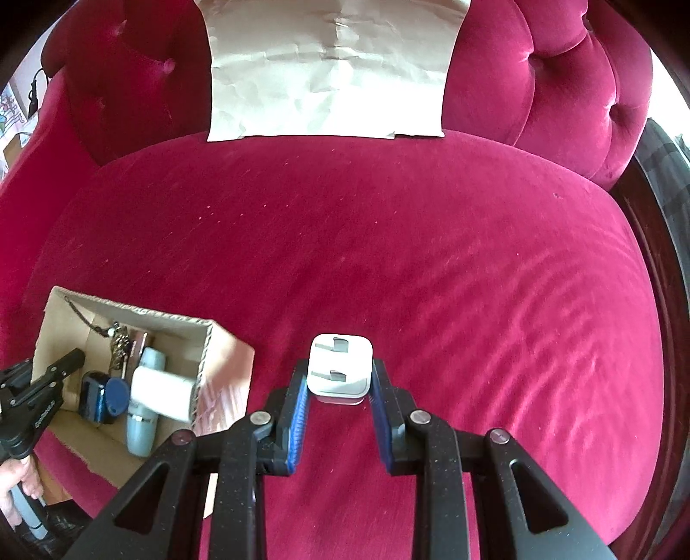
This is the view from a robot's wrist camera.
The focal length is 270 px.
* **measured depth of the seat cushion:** 7.9 inches
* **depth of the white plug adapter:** 4.3 inches
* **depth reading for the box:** 4.6 inches
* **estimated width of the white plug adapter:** 1.1 inches
